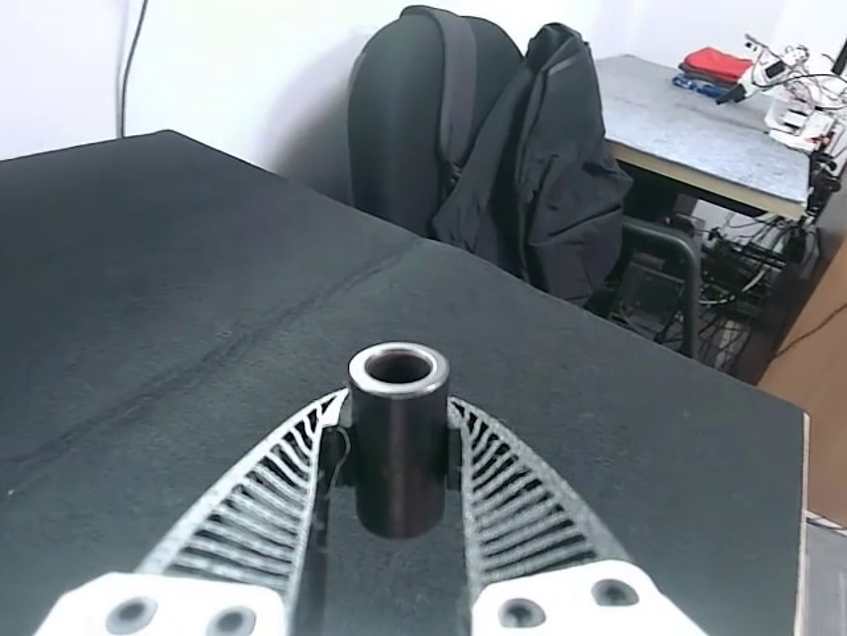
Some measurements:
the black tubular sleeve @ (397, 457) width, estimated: 20 millimeters
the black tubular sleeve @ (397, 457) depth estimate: 118 millimeters
